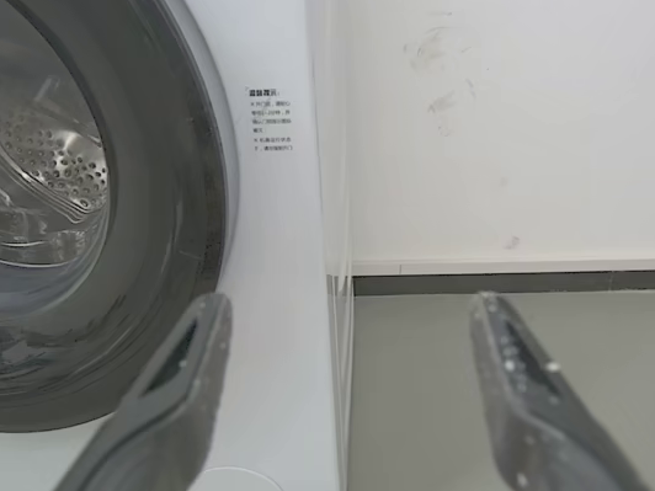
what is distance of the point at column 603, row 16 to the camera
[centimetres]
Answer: Approx. 96.5 centimeters
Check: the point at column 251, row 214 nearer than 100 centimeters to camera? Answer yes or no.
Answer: Yes
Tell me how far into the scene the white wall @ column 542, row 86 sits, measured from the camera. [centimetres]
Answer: Approx. 102.4 centimeters
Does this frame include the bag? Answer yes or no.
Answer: No
